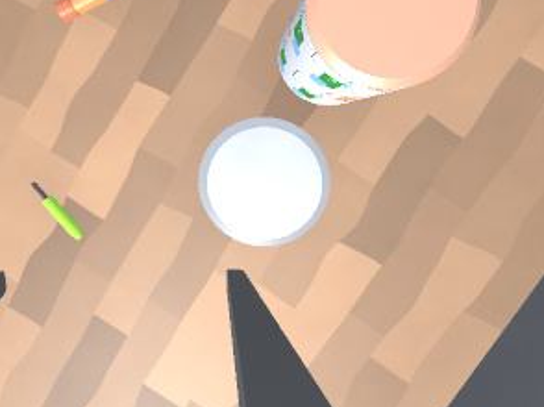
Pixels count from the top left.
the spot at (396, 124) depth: 0.282 metres
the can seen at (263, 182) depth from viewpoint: 0.145 metres
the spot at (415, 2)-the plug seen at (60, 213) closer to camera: The spot at (415, 2)
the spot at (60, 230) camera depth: 0.269 metres
